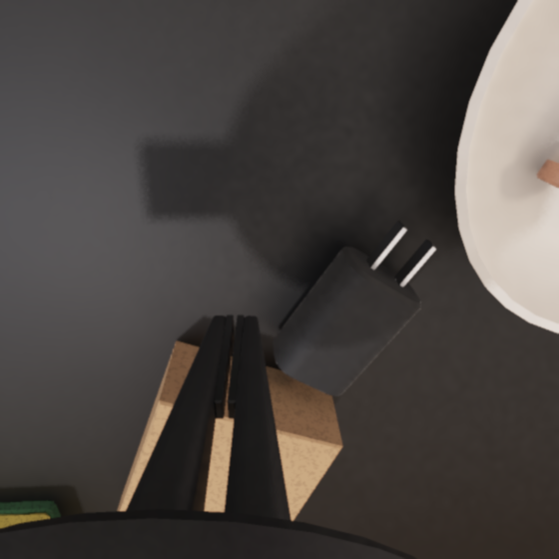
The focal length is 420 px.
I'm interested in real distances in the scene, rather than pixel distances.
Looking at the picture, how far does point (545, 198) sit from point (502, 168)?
0.022 metres

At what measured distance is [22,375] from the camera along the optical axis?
172 mm

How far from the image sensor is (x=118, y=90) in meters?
0.124

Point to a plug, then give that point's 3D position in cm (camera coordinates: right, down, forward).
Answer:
[349, 316], at (2.3, 1.2, 13.7)

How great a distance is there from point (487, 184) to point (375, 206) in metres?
0.035

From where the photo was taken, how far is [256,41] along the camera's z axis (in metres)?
0.119

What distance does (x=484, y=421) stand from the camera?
0.198 m

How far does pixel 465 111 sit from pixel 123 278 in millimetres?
129

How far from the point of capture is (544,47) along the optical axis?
11.7cm

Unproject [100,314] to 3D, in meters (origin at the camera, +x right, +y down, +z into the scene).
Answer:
(-0.069, 0.014, 0.160)

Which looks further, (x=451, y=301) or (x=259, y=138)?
(x=451, y=301)

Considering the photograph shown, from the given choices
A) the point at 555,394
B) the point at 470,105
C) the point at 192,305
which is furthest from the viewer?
the point at 555,394

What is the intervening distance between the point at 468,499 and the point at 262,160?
212mm

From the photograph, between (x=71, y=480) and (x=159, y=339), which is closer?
(x=159, y=339)

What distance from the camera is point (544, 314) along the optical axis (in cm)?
13.7

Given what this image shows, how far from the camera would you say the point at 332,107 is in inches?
5.06

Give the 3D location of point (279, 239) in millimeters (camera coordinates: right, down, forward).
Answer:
(0, -14, 149)

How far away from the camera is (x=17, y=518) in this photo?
0.201m
